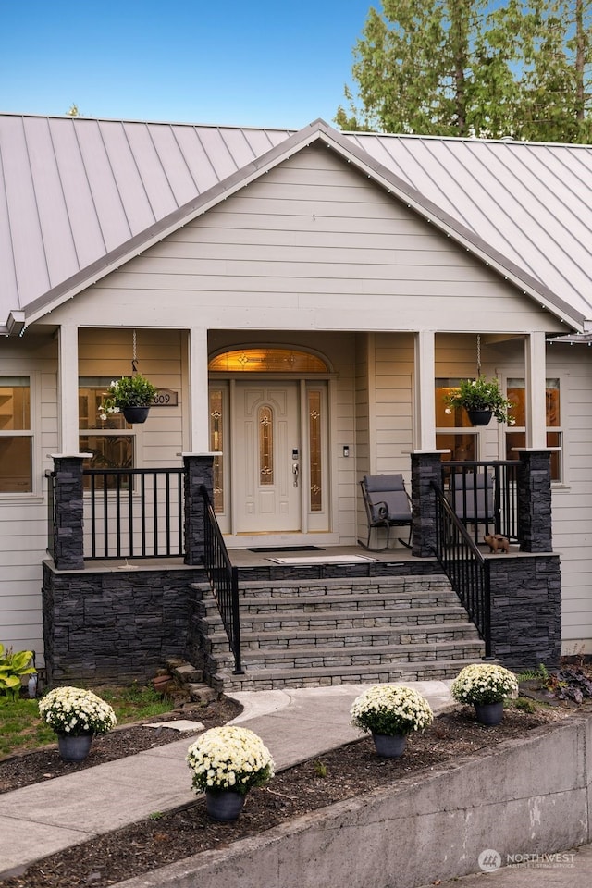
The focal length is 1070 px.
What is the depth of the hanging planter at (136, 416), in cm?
1125.0
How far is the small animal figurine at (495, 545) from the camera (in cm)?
1171.9
